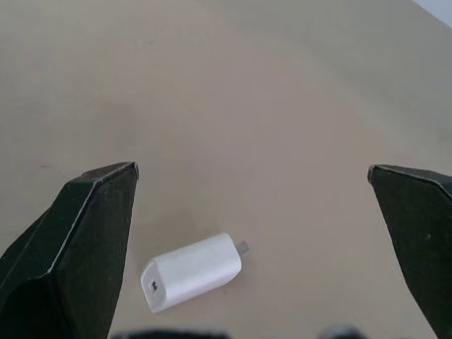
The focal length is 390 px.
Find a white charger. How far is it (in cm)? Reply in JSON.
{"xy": [197, 268], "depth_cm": 20.6}
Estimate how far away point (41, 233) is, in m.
0.064
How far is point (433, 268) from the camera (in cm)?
7.5
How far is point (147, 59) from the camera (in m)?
0.333
